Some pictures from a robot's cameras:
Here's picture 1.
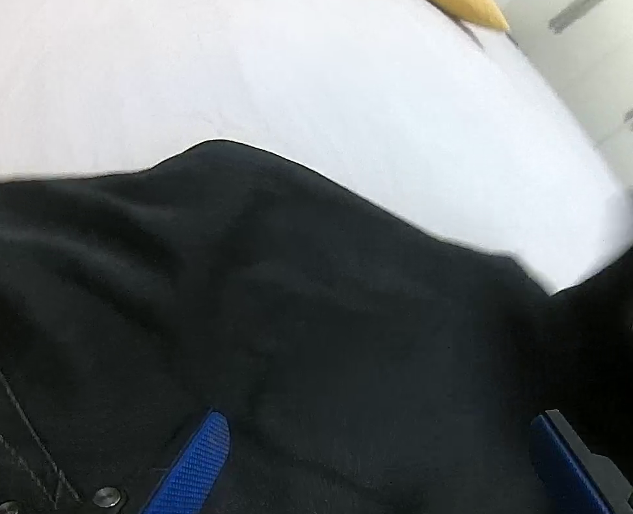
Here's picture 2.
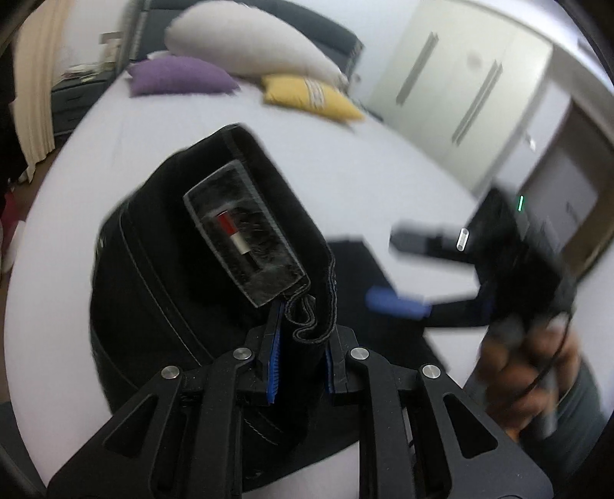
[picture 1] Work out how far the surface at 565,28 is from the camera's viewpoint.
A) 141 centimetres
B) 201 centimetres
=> B)
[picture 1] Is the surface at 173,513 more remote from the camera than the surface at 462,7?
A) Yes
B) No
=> B)
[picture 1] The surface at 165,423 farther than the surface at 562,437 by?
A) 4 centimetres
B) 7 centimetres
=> A)
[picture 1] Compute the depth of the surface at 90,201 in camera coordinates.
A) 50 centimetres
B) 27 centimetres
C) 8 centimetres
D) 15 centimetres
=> D)
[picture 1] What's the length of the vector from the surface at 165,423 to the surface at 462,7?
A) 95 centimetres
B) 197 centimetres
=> A)
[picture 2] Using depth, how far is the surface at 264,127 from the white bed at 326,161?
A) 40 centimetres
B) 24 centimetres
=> B)
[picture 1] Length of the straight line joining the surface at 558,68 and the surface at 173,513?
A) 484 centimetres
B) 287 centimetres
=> B)
